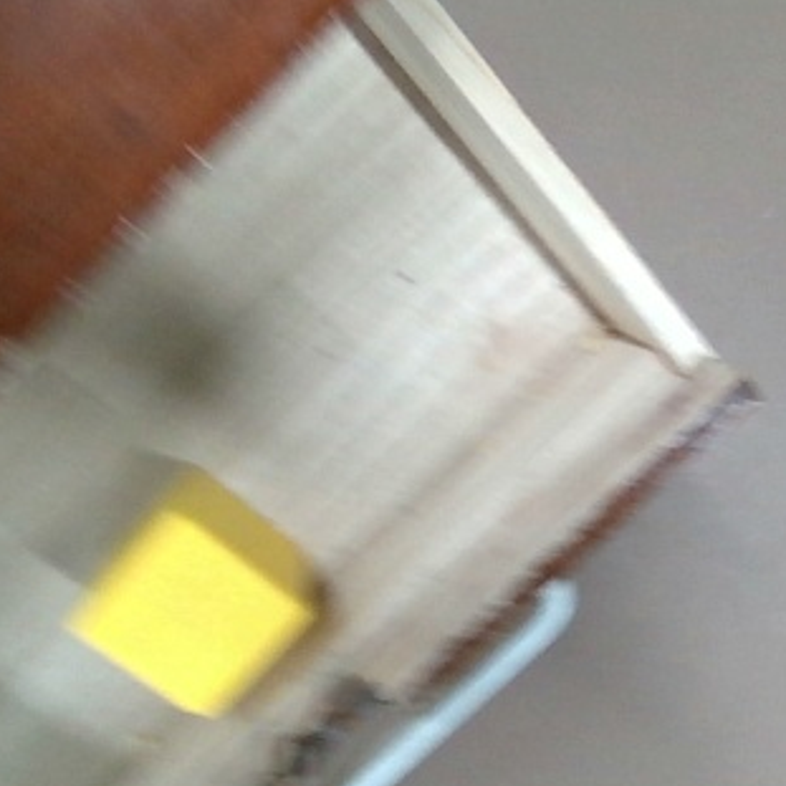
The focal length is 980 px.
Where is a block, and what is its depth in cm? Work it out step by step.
Pixel: (193, 592)
Edges: (138, 680), (267, 521)
Span in the image = sqrt((267 - 138)**2 + (680 - 521)**2) = 205 px
Physical span ~ 6.4 cm
Depth = focal length * physical span / span in the image = 980 * 6.4 / 205 = 30.6 cm
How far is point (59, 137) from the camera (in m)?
0.207
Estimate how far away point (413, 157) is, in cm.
30.1
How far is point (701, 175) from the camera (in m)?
0.443
